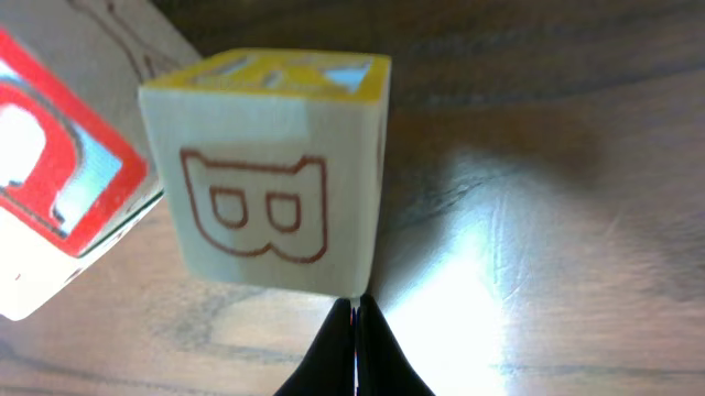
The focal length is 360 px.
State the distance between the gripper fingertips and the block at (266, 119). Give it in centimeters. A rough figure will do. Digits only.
7
